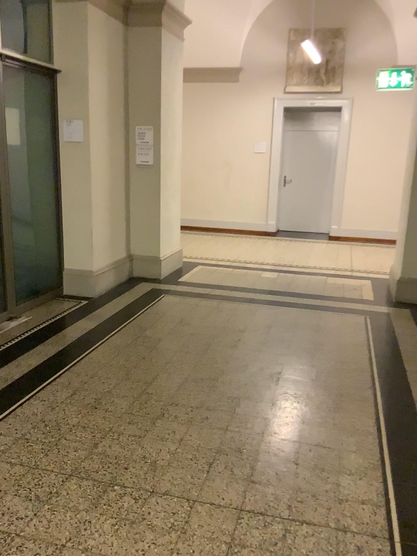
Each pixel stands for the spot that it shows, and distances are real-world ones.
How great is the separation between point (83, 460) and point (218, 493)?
682 millimetres

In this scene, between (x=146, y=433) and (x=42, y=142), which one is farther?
(x=42, y=142)

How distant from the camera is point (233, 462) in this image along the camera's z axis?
2516 millimetres

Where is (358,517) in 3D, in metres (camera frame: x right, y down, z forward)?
(0.63, 1.00, 2.15)

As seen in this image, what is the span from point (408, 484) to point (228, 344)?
6.09 ft

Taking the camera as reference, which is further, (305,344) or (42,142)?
(42,142)

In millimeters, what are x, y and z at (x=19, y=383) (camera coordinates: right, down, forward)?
(-1204, 668, 3262)

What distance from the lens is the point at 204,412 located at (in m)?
3.00

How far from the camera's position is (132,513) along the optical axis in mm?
2141

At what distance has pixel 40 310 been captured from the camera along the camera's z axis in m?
4.66

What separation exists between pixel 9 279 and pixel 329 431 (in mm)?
3025

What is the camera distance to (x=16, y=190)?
4453 millimetres

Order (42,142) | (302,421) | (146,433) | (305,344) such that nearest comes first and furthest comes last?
(146,433), (302,421), (305,344), (42,142)

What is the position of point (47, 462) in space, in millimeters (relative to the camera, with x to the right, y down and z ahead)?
(-766, 880, 2452)

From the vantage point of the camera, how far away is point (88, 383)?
130 inches

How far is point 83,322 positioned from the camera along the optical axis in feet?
14.4

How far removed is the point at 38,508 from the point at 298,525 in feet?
3.53

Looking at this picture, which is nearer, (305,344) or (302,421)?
(302,421)

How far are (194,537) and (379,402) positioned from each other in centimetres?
160

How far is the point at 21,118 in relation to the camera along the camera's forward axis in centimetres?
442

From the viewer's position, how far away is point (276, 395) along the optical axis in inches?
127

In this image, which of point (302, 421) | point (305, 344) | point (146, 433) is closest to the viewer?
point (146, 433)

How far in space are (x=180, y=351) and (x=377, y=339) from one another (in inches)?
64.3
